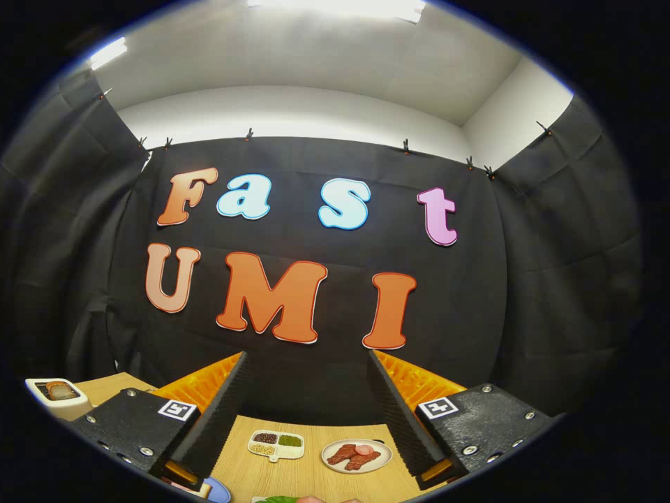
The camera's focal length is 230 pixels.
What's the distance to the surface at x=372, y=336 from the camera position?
72.7 centimeters
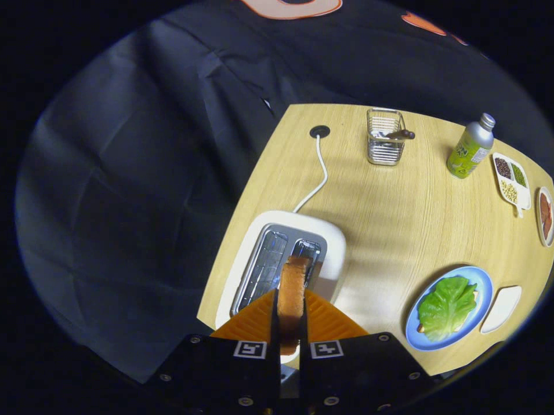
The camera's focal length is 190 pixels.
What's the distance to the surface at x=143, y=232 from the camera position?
55.4 centimeters
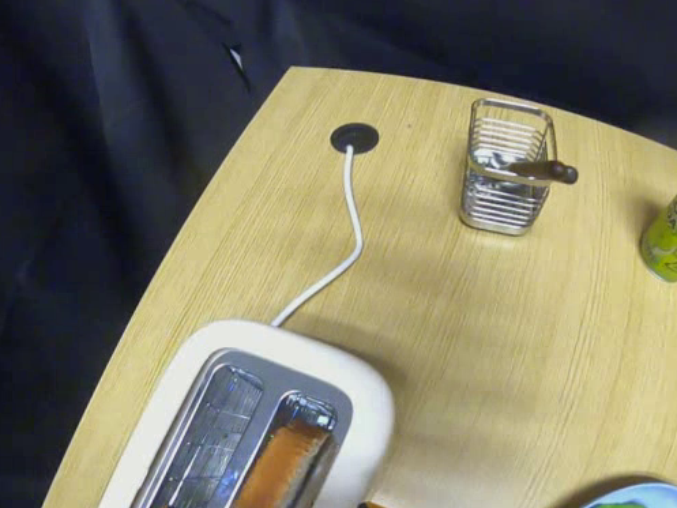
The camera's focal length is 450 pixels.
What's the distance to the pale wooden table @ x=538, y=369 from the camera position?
35.5 centimeters
